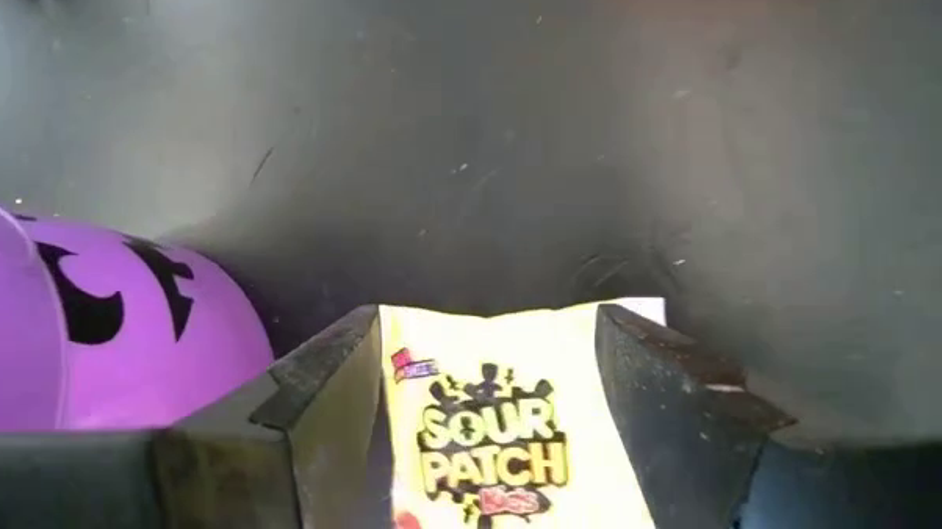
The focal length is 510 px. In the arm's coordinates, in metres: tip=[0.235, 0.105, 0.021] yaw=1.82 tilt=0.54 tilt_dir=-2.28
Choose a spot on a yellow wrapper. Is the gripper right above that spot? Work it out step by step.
Yellow wrapper: pixel (509, 453)
Where the gripper would land: (499, 327)
Gap right in the image ≈ 0.002 m
Gap up in the image ≈ -0.029 m
Image right, in the arm's axes = (cos(yaw), sin(yaw)) = (cos(1.82), sin(1.82)) = (-0.247, 0.969)
Image up, in the arm's axes = (-sin(yaw), cos(yaw)) = (-0.969, -0.247)
Move = gap right × image right + gap up × image up = 0.002 × (-0.247, 0.969) + (-0.029) × (-0.969, -0.247) = (0.028, 0.009) m
Target = tip + move = (0.235, 0.105) + (0.028, 0.009) = (0.263, 0.114) m
Length of the move = √(0.028² + 0.009²) = 0.029 m
Lined up (within 0.02 m)? 0.029 ≥ 0.02, so no
